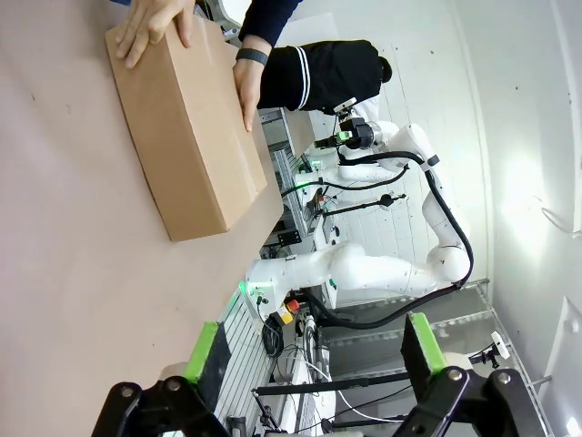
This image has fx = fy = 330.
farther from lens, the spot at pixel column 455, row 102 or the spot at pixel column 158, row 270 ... the spot at pixel column 455, row 102
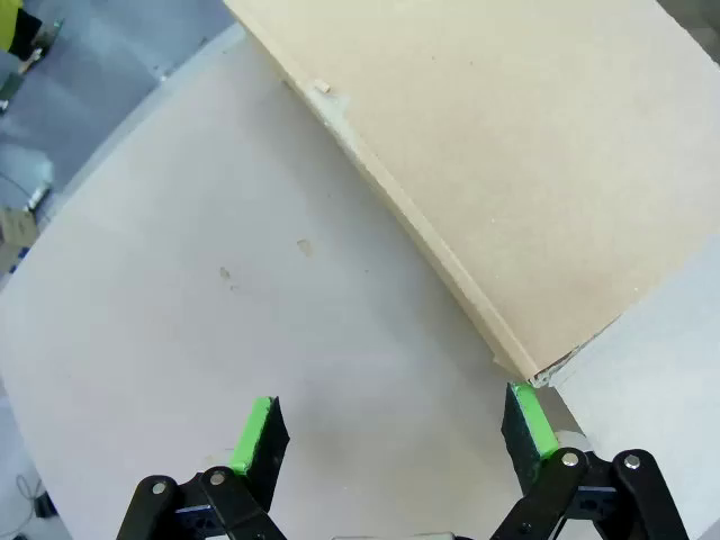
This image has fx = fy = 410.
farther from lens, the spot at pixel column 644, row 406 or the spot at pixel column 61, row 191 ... the spot at pixel column 61, row 191
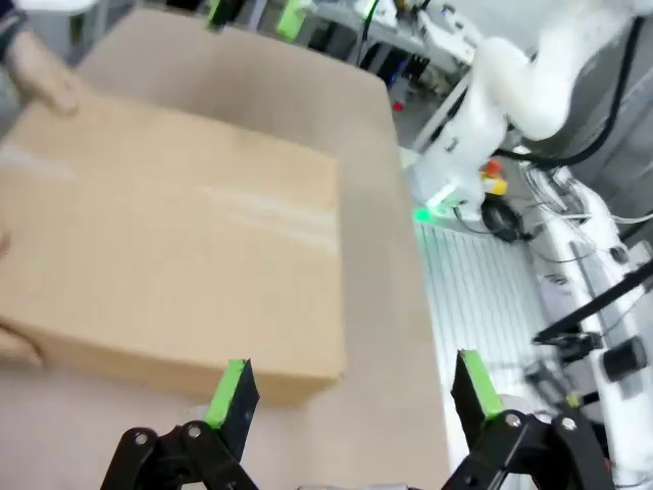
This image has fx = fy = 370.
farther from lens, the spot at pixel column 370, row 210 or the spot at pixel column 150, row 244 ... the spot at pixel column 370, row 210
